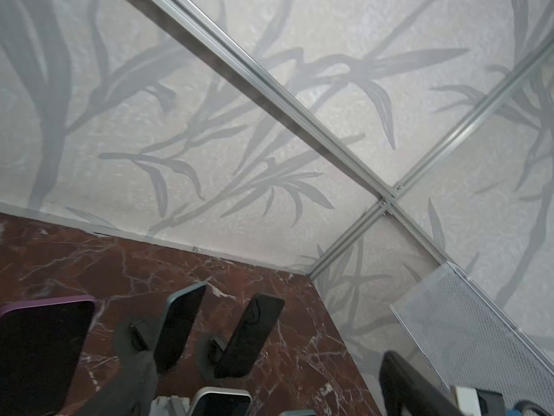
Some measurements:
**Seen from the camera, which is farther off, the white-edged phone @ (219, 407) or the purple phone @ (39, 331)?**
The white-edged phone.

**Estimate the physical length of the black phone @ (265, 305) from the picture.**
Around 14.7 cm.

